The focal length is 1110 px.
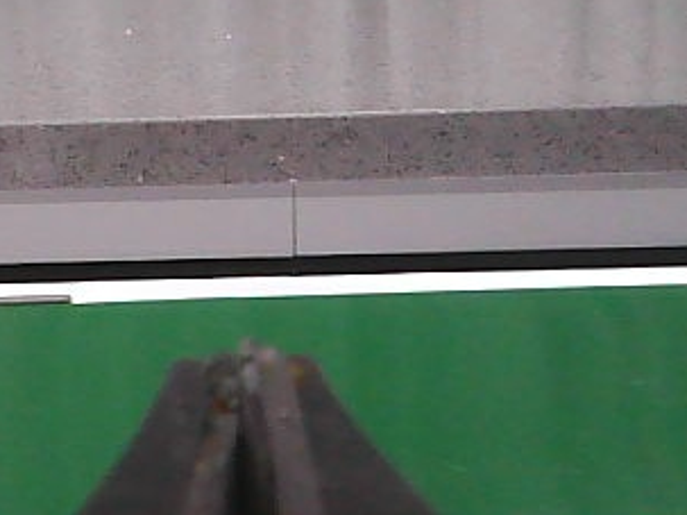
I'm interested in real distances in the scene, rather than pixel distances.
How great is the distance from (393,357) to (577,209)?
0.842 feet

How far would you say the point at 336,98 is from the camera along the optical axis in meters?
0.613

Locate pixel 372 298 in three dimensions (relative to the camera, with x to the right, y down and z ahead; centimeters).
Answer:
(1.2, 1.6, 45.2)

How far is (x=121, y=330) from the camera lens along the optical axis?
0.428 meters

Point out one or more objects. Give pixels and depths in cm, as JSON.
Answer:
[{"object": "green conveyor belt", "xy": [413, 398], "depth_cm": 38.3}]

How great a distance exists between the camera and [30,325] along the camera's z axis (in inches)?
16.96

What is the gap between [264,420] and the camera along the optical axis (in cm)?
10.6

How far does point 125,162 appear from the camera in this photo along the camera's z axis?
0.595 meters

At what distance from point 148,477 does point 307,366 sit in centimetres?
3.0

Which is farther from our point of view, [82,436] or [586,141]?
[586,141]

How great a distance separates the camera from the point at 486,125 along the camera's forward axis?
59.9 cm

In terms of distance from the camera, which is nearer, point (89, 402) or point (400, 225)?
point (89, 402)

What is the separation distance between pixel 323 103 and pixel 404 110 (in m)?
0.046

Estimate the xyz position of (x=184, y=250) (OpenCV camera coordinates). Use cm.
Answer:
(-9.0, -0.4, 62.6)

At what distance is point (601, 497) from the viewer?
0.331 meters

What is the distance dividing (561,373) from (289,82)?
301mm

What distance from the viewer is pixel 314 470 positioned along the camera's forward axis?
3.67 inches

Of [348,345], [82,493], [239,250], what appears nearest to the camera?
[82,493]
